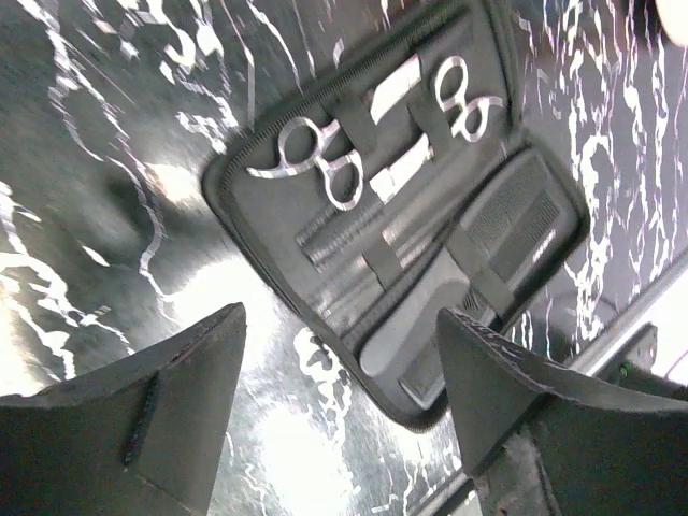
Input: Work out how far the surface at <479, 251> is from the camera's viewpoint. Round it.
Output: 0.29 m
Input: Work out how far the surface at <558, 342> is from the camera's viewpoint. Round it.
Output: 0.42 m
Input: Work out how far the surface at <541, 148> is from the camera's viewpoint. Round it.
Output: 0.32 m
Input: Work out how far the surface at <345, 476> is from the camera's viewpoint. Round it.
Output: 0.29 m
